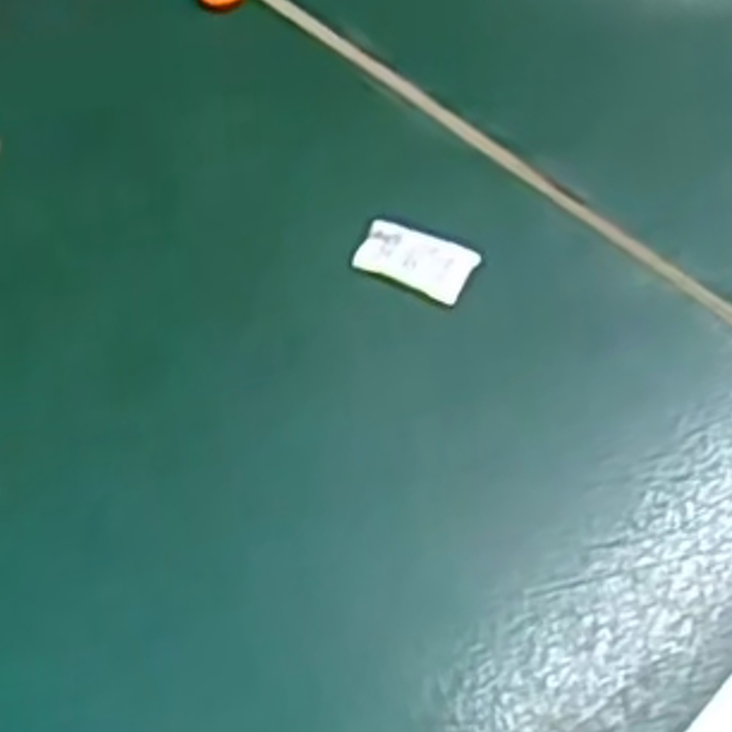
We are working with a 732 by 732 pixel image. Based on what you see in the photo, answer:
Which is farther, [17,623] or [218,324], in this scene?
[218,324]

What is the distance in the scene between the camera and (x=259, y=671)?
0.41m

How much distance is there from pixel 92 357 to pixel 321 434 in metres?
0.08

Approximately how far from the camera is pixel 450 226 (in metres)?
0.52

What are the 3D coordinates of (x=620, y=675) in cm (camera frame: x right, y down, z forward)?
(7.5, 9.2, 41.8)

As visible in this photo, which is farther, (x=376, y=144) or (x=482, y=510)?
(x=376, y=144)

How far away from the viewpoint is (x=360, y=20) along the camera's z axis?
585 millimetres

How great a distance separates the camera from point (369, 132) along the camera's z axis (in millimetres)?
541

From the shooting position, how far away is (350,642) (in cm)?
42.1

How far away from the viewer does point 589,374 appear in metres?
0.49

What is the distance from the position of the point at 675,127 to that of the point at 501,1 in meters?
0.10

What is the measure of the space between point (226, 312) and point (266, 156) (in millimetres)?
73

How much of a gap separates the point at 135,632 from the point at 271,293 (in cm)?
13.7

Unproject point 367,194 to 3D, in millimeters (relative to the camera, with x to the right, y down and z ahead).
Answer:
(0, -63, 526)

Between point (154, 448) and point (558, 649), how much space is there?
14.4cm

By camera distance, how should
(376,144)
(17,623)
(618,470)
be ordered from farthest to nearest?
(376,144), (618,470), (17,623)

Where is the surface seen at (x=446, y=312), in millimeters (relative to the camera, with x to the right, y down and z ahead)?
(28, -19, 500)

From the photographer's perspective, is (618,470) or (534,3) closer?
(618,470)

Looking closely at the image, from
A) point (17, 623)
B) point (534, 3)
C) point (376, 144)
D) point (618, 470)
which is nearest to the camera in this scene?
point (17, 623)

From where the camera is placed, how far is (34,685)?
0.41m

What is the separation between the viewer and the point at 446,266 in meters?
0.51

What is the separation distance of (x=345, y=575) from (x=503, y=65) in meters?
0.24

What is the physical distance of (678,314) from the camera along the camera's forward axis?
505mm
